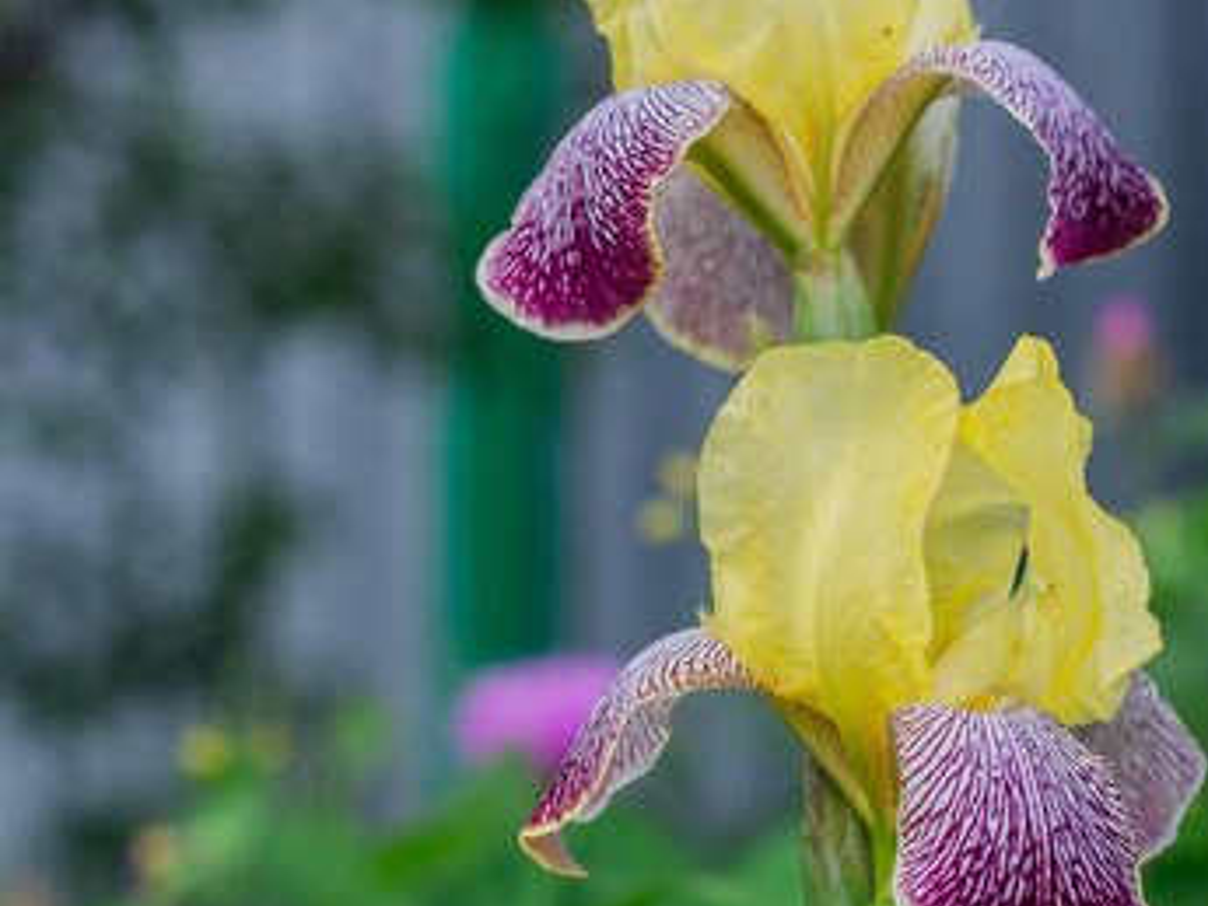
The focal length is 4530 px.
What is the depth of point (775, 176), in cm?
71.3
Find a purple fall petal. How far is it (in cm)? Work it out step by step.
Pixel: (1052, 120)
Edge pixels: (887, 82), (1164, 215)
Size in the image = sqrt((1164 - 887)^2 + (215 - 82)^2) = 307 px
Actual size: about 4.7 cm
Distance from the camera = focal length * actual size / size in the image = 4530 * 4.7 / 307 = 69.4 cm
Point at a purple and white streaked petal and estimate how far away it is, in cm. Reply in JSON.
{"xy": [1013, 855], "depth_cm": 61.7}
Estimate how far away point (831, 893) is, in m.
0.657
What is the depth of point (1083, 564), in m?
0.658
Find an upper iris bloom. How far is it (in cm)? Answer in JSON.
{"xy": [772, 75], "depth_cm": 70.5}
